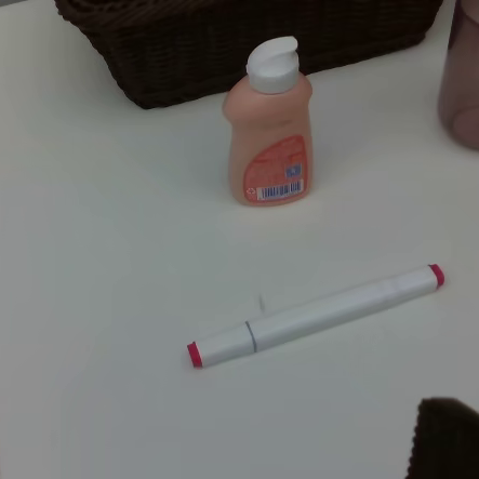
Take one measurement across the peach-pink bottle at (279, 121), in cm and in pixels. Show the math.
True span ~ 4.9 cm
Edge pixels: (229, 121), (309, 121)
Span in pixels = 309 - 229 = 80 px
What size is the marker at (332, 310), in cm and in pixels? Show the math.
True span ~ 15.5 cm
Edge pixels: (191, 355), (444, 276)
Span in pixels = sqrt((444 - 191)**2 + (355 - 276)**2) = 265 px
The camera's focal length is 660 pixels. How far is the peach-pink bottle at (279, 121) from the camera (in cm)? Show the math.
Depth = focal length * true span / span in pixels = 660 * 4.9 / 80 = 40.4 cm
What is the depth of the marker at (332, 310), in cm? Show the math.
Depth = focal length * true span / span in pixels = 660 * 15.5 / 265 = 38.6 cm
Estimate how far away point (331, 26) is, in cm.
48.1
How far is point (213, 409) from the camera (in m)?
0.367
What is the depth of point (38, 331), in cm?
40.8
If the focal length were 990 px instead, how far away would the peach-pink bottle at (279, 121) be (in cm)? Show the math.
Depth = focal length * true span / span in pixels = 990 * 4.9 / 80 = 60.6 cm
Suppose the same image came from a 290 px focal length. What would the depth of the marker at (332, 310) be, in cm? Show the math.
Depth = focal length * true span / span in pixels = 290 * 15.5 / 265 = 17.0 cm
